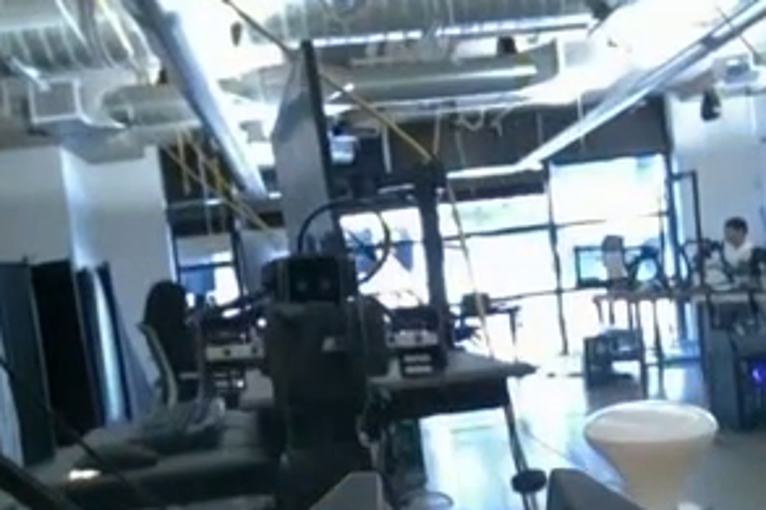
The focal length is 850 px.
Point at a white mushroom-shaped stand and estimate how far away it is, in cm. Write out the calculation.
Location: (649, 435)
Opposite edges: (590, 418), (693, 468)
Size in pixels = √((693 − 590)² + (468 − 418)²) = 114 px
Physical size ≈ 8.0 cm
Distance = focal length × physical size / size in pixels = 850 × 8.0 / 114 = 59.6 cm
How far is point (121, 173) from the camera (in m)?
5.762
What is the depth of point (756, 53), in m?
5.426
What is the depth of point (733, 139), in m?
5.354
